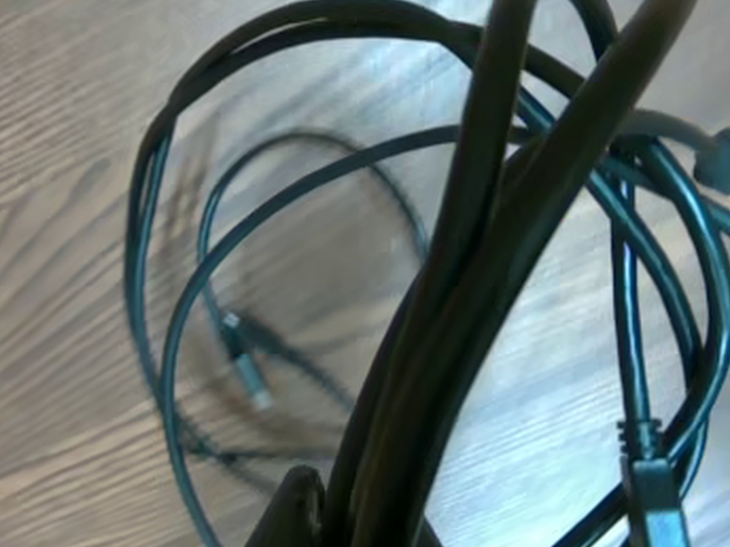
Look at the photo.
> At what distance from the camera does the point at (179, 272) appear?
34.6 cm
> What's the camera depth reading for the point at (329, 526)?
7.6 cm
> For this image, determine the depth of the point at (701, 471).
35.3 cm
> How far into the scene is the point at (143, 342), counting from the camera?
34.9 cm
> How far apart, point to point, are the point at (143, 342) and the point at (317, 484)?
28.2 cm
